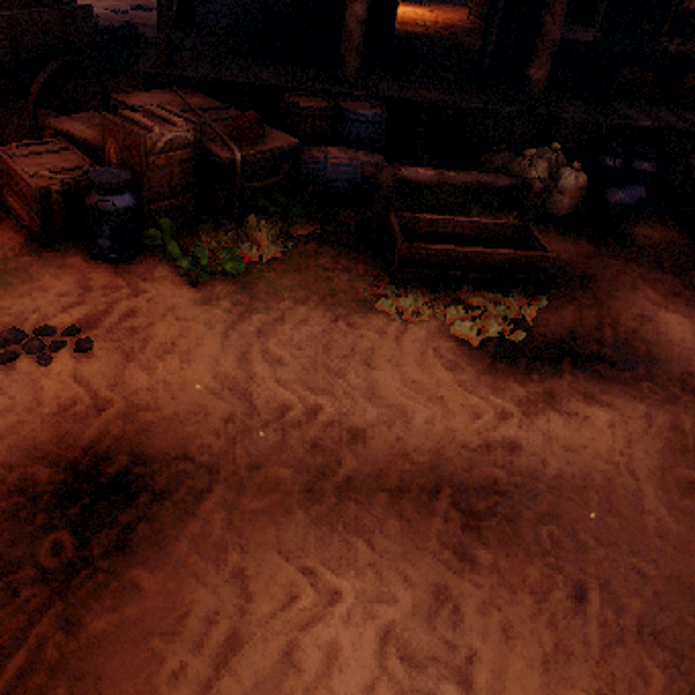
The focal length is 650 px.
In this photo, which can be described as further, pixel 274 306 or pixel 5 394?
pixel 274 306

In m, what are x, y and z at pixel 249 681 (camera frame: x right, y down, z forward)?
(-0.44, 1.49, 3.18)

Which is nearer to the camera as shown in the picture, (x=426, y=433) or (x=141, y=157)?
(x=426, y=433)

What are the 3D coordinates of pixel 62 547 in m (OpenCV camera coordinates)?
(-1.49, 1.02, 3.62)

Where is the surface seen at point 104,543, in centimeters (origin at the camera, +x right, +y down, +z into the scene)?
(-128, 101, 366)

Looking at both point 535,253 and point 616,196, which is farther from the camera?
point 616,196

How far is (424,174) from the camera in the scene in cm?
622

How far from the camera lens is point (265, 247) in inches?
244

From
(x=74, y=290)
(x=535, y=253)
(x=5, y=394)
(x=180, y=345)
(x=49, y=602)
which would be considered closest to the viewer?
(x=49, y=602)

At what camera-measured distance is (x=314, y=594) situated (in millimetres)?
3558

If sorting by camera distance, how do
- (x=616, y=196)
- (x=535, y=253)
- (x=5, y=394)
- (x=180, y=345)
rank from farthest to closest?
(x=616, y=196) → (x=535, y=253) → (x=180, y=345) → (x=5, y=394)

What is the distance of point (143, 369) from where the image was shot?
479 centimetres

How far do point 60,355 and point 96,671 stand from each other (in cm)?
231

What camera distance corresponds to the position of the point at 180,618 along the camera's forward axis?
3395mm

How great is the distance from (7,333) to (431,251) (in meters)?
3.45

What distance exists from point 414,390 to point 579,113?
546 cm

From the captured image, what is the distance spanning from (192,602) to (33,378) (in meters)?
2.08

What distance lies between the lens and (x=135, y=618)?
337 centimetres

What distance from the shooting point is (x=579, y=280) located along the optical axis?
6.71m

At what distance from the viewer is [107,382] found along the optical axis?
4647 mm

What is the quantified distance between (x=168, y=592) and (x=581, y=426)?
3.05 m

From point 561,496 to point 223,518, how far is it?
2137 mm

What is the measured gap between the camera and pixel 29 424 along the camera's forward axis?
4.24m
